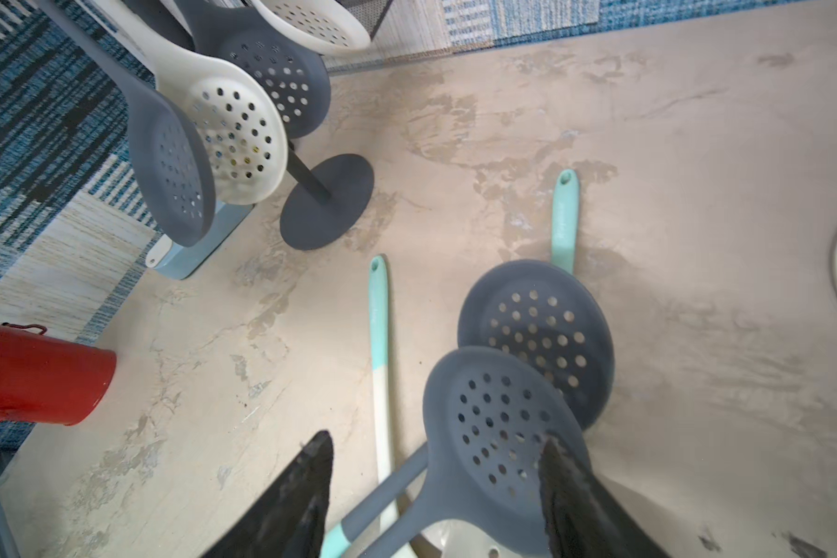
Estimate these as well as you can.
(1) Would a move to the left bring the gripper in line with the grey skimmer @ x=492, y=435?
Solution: Nope.
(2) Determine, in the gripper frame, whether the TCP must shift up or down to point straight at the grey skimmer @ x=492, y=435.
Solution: Down.
